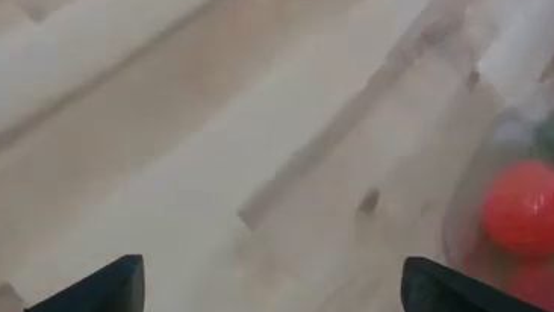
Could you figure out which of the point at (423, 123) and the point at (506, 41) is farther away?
point at (506, 41)
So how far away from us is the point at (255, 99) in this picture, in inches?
10.6
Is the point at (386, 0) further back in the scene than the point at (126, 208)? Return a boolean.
true
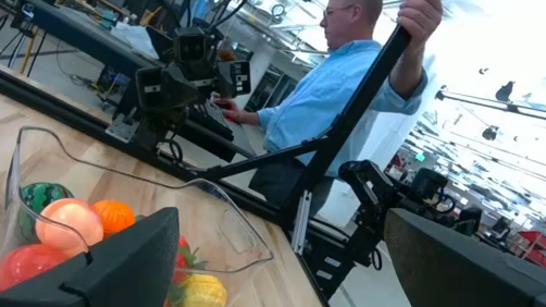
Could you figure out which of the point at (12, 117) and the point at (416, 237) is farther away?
point at (12, 117)
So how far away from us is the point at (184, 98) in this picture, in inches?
21.6
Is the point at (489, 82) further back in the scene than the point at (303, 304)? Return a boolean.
true
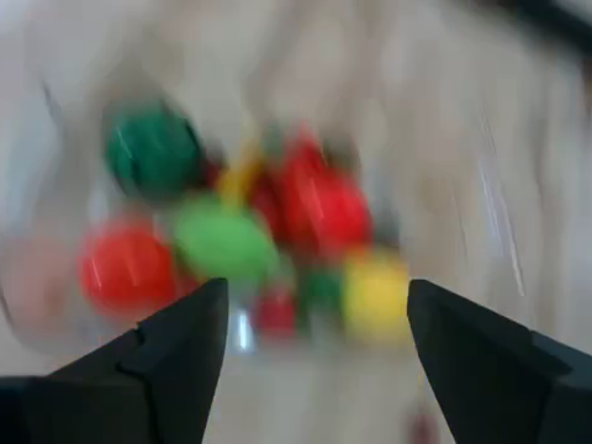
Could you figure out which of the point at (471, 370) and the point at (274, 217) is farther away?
point at (274, 217)
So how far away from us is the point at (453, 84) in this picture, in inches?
16.6
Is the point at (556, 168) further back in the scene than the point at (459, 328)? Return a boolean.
true
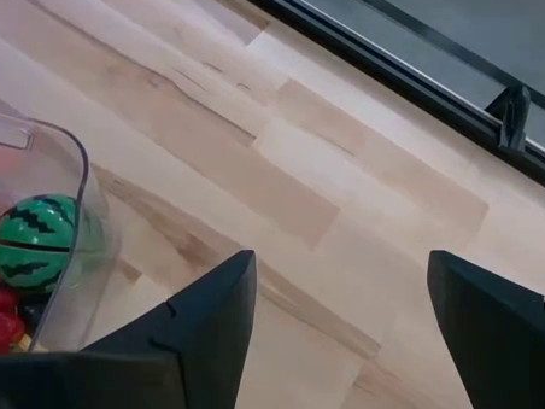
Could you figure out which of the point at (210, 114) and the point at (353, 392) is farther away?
point at (210, 114)
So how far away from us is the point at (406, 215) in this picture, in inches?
13.0
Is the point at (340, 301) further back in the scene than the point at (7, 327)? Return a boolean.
true
